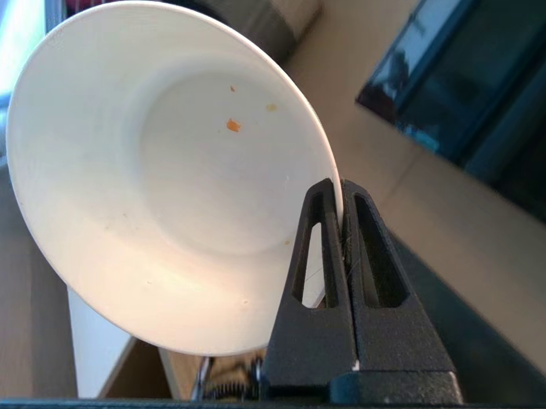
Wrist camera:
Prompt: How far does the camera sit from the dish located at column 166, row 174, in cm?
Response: 18.5 cm.

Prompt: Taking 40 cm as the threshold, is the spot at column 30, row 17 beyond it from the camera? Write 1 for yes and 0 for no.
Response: 1

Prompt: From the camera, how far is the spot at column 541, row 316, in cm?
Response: 54.6 cm.

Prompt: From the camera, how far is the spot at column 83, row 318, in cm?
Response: 84.2 cm.

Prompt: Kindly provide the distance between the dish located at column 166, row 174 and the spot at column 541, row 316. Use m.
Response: 0.626 m.

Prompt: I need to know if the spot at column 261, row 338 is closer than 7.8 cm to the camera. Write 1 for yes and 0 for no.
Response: 0

